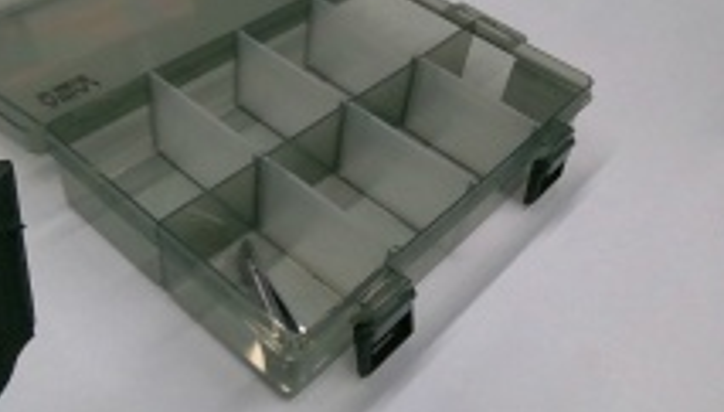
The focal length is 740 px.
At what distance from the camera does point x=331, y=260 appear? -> about 27.2 cm
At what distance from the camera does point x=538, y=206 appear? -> about 33.1 cm
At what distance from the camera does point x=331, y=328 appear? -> about 22.5 cm
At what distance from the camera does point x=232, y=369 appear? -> about 25.2 cm
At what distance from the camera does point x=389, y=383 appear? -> about 25.8 cm
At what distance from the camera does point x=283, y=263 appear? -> about 28.7 cm
